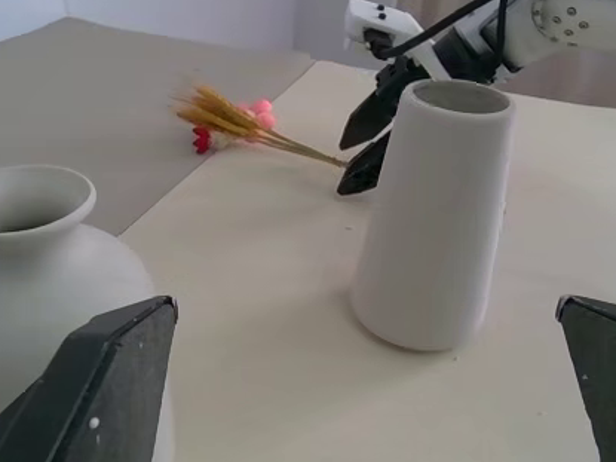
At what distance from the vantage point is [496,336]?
0.347 meters

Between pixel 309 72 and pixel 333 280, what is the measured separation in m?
0.435

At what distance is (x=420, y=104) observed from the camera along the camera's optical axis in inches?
10.92

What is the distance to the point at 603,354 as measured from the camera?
0.086 metres

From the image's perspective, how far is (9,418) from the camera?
0.206 ft

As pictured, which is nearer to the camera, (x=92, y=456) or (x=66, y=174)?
(x=92, y=456)

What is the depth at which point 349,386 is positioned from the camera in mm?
309

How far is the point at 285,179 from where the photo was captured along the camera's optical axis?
0.502 m

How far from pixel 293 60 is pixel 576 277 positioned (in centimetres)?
51.2

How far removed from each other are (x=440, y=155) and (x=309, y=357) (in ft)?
0.436

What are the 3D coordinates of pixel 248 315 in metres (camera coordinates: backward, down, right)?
(-0.354, 0.052, -0.036)

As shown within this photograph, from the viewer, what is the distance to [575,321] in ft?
0.315

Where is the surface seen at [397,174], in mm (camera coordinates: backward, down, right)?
(-295, -28, 45)

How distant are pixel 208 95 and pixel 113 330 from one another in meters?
0.484

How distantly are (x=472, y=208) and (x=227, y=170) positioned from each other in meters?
0.268

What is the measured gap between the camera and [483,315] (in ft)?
1.123

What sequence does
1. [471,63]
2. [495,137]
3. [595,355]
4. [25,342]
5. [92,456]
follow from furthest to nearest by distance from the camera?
[471,63] → [495,137] → [25,342] → [595,355] → [92,456]

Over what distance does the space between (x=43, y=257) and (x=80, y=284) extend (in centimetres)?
1.5

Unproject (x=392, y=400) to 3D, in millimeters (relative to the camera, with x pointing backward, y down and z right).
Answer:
(-302, 90, 45)

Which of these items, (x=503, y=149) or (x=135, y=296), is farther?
(x=503, y=149)

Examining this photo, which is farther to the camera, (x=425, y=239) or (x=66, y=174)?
(x=425, y=239)

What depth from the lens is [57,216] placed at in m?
0.207

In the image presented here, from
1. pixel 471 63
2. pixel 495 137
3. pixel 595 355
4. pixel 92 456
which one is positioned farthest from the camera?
pixel 471 63
